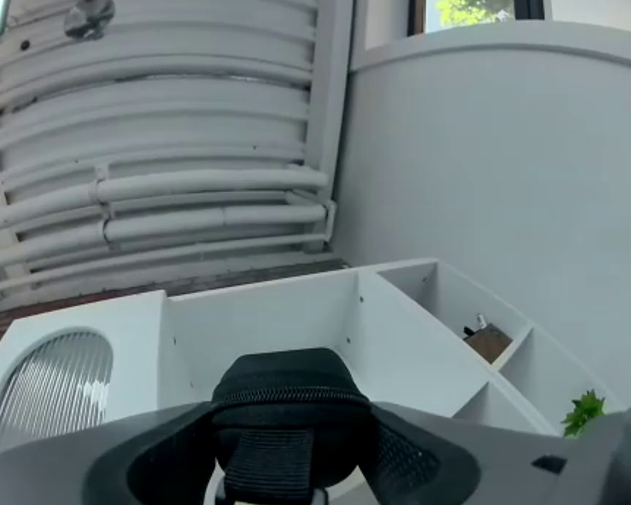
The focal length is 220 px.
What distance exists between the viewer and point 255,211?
3.091ft

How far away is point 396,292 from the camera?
0.422m

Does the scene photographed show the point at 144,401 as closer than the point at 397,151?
Yes

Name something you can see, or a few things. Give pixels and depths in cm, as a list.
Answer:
- ribbed webbing strap [278,464]: 6.0 cm
- black pouch [289,397]: 7.7 cm

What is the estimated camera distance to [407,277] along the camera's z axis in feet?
1.862

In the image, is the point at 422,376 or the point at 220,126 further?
the point at 220,126

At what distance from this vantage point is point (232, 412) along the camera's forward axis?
7.6cm

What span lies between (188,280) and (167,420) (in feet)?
3.360

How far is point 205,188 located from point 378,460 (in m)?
0.923

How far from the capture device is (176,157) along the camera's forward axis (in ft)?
3.338

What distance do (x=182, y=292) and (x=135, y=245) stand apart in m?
0.289

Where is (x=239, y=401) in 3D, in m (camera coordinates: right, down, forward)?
(-0.032, 0.064, 0.077)

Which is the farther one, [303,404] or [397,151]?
[397,151]

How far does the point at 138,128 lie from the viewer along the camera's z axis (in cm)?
87.0

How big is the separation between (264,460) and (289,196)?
4.509ft

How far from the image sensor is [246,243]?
100.1 centimetres

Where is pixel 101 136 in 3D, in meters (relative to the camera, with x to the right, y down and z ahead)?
(-1.019, -0.645, 0.775)

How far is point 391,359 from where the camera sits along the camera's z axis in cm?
40.8
